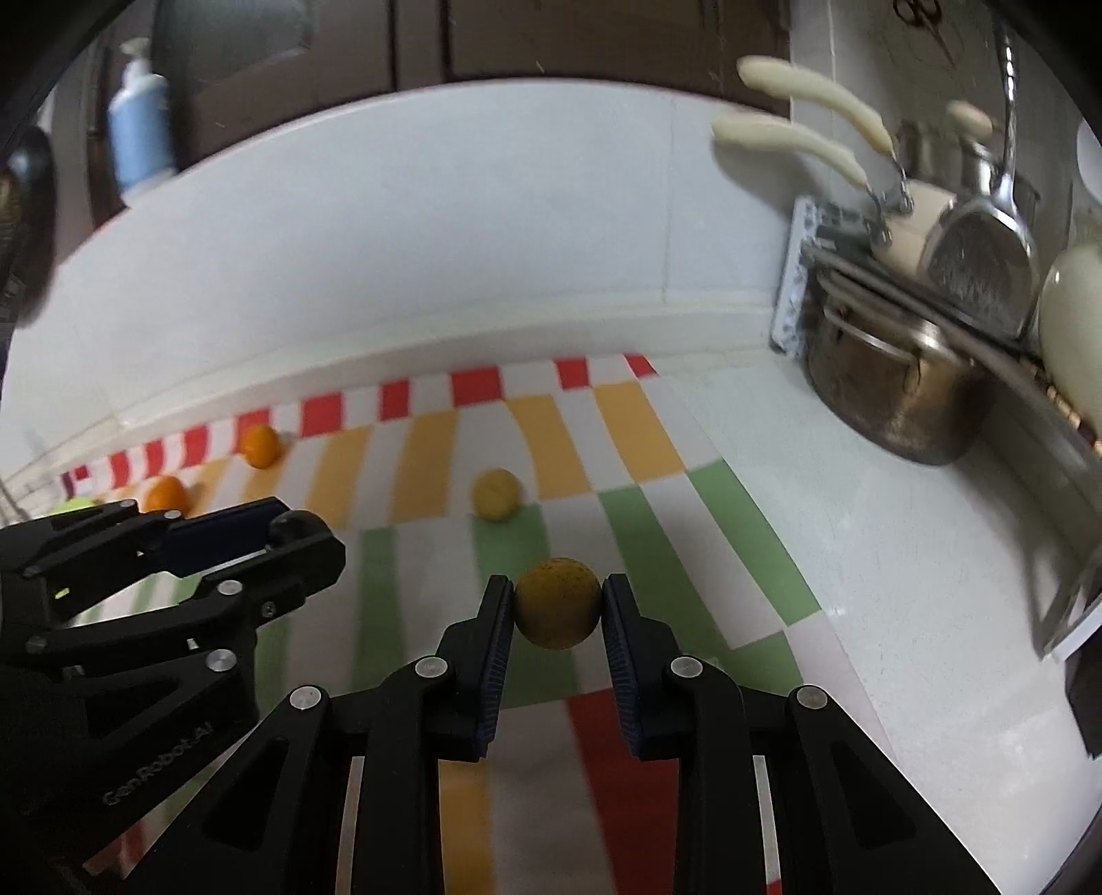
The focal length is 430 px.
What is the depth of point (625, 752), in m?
0.143
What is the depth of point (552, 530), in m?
0.232
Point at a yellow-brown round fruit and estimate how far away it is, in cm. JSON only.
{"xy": [556, 611], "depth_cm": 11.1}
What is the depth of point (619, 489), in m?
0.252
